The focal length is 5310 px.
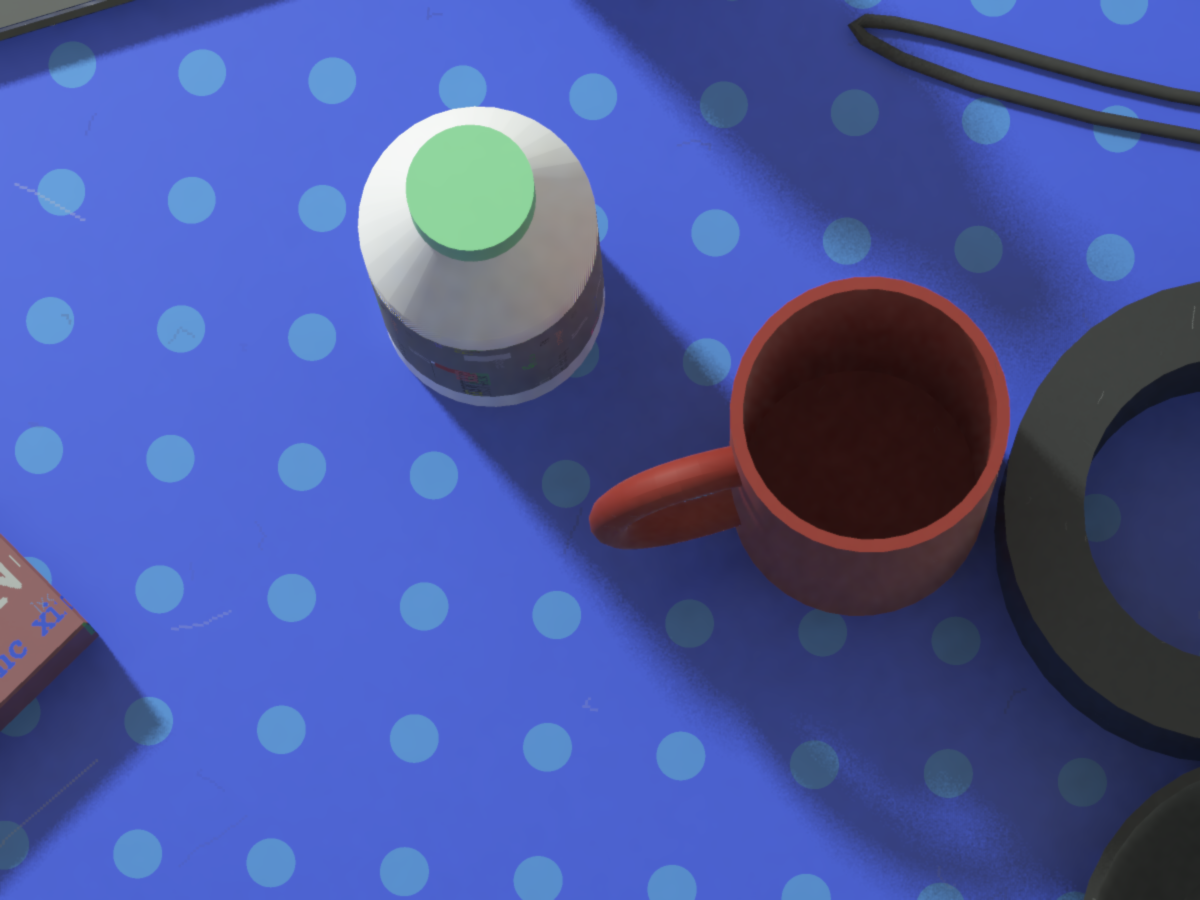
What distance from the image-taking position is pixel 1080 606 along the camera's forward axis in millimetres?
1300

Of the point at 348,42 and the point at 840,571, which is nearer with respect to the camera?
the point at 840,571

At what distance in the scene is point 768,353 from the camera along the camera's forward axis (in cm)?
126.9

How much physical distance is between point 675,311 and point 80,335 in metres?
0.153

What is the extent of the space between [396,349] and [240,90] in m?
0.082

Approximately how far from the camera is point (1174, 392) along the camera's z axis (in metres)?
1.349

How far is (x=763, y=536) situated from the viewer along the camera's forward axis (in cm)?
129.1

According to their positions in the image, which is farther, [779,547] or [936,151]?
[936,151]

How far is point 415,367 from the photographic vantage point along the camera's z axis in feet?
4.413

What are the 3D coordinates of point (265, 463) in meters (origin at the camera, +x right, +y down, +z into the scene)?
(-0.086, 0.003, 1.359)

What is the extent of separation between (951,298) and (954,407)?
36 millimetres

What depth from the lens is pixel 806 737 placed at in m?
1.345

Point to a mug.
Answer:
(841, 451)

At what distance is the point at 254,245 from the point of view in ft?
4.491

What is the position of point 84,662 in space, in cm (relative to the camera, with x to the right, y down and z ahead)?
(-13.1, 5.4, 135.2)

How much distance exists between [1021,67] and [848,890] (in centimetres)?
21.7

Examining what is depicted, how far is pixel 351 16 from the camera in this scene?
1.378m
